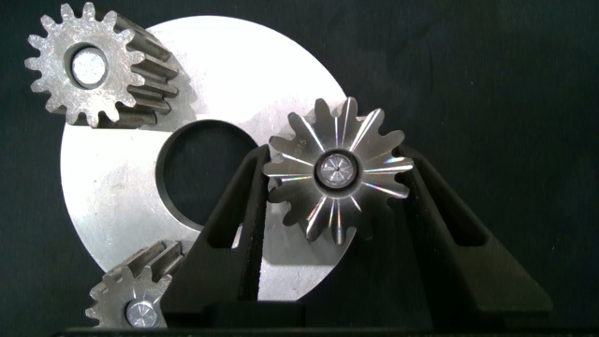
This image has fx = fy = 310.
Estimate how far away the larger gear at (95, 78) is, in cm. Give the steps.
True span ≈ 4.2 cm
Edge pixels: (69, 124), (130, 21)
Apparent span = √((130 - 69)² + (124 - 21)²) = 120 px
Distance from the camera = focal length · true span / apparent span = 310 · 4.2 / 120 = 10.8 cm
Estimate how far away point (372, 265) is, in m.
0.15
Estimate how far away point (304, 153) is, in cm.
10.1
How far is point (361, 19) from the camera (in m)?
0.13
